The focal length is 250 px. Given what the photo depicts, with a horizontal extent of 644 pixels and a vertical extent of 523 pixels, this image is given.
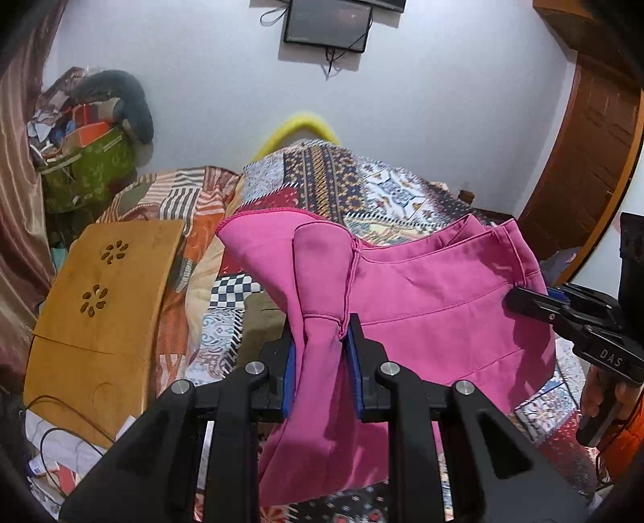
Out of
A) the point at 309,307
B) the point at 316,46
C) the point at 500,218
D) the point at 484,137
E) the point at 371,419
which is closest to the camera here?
the point at 371,419

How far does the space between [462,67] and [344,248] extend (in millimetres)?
1667

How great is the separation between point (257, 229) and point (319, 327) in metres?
0.066

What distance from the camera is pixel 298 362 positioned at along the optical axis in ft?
0.314

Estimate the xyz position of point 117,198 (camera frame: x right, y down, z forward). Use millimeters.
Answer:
(-706, -208, 611)

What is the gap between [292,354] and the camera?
91mm

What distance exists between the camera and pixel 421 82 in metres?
1.075

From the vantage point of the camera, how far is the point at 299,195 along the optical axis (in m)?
0.514

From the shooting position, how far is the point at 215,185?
70.8 centimetres

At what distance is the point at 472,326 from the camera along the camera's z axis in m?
0.142

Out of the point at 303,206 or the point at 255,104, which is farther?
the point at 255,104

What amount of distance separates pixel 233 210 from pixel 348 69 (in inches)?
40.46

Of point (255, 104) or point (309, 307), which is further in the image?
point (255, 104)

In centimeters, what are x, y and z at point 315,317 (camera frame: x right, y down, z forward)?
(-0.4, 2.5, 10.6)

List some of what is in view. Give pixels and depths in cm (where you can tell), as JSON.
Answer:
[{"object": "wooden lap desk", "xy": [101, 305]}, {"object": "wooden door", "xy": [584, 153]}, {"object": "patchwork bedspread", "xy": [362, 181], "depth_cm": 56.7}]

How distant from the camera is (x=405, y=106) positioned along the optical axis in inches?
46.55

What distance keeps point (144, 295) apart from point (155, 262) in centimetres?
8.7

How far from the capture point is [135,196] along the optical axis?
0.605 meters
